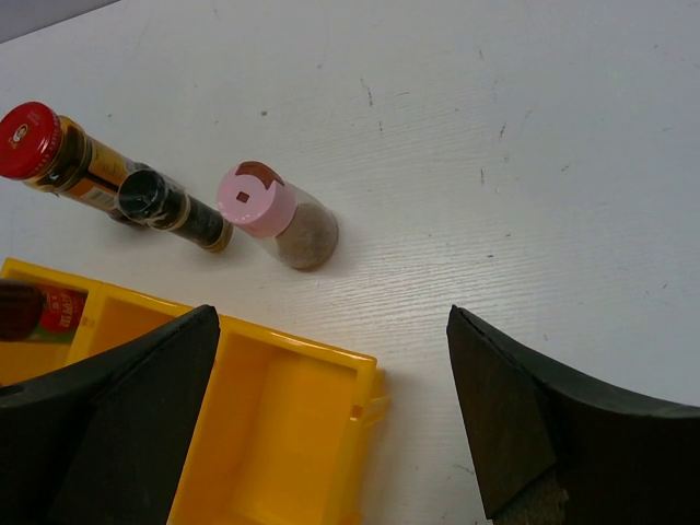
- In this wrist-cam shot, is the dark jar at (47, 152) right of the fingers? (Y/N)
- N.
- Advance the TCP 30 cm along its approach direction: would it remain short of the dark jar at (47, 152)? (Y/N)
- N.
